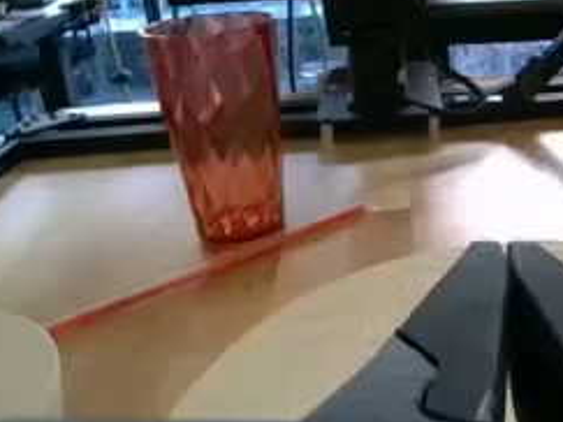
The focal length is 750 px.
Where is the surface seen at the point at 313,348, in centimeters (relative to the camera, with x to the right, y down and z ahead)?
(2.0, 7.5, 42.5)

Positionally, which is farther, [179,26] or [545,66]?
[545,66]

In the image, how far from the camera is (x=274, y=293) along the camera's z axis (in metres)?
0.491

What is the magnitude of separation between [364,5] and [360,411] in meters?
0.675

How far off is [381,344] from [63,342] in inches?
7.61

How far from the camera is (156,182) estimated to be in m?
0.710

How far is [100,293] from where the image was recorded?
53.1 centimetres

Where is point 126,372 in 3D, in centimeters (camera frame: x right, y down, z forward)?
(-8.1, 8.7, 44.3)

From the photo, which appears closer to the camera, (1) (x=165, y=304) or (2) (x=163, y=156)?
(1) (x=165, y=304)

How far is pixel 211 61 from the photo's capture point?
0.507m

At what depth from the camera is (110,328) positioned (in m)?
0.489

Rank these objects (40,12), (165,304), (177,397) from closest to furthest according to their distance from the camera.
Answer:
(177,397) → (165,304) → (40,12)

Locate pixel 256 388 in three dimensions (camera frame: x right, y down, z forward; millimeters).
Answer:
(-11, 90, 403)

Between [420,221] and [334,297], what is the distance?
0.114 meters

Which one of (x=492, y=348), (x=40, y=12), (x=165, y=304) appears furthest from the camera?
(x=40, y=12)

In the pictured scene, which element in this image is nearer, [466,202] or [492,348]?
[492,348]

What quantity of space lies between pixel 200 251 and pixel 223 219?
0.029 metres

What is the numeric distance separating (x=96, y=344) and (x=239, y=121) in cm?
16.6

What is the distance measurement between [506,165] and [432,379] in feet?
1.922

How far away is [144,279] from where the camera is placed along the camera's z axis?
53.8 cm

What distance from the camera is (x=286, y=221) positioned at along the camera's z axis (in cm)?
58.8

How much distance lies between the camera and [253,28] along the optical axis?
0.509m

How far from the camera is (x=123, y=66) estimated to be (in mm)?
2981
